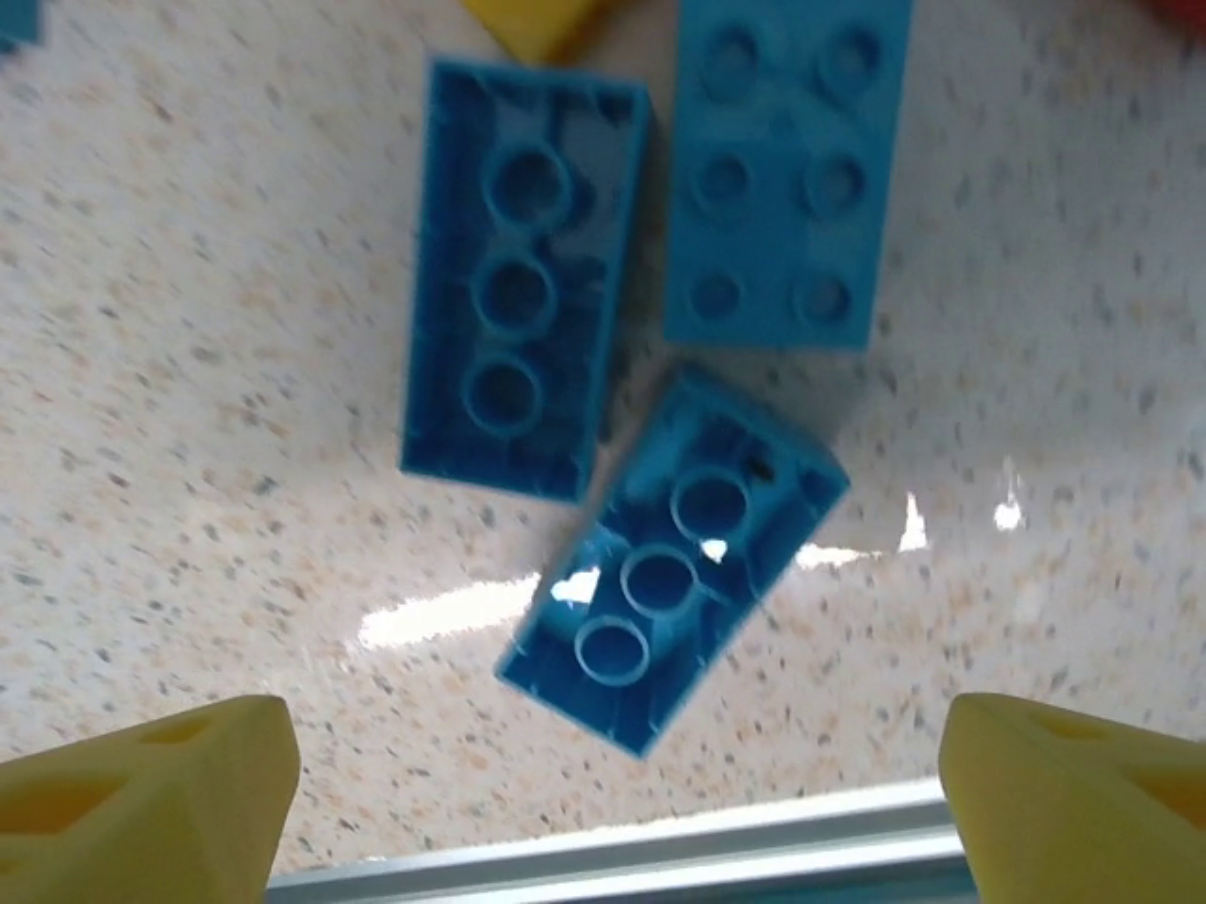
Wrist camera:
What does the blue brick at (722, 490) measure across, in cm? 3.1
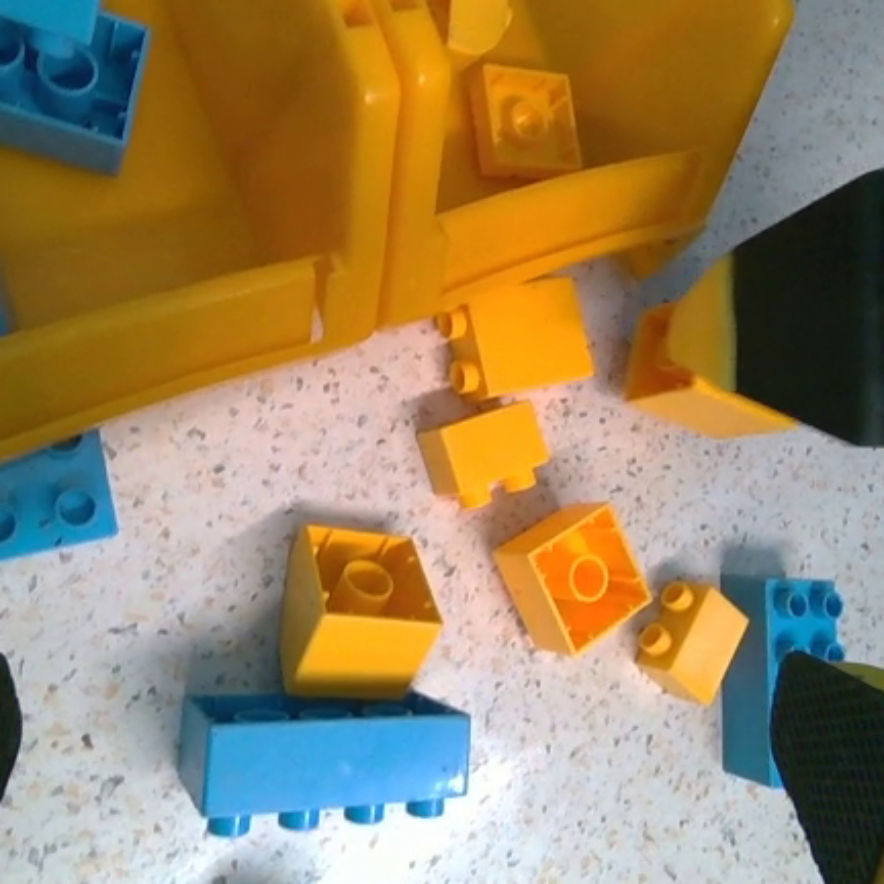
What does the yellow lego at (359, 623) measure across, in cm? 3.9
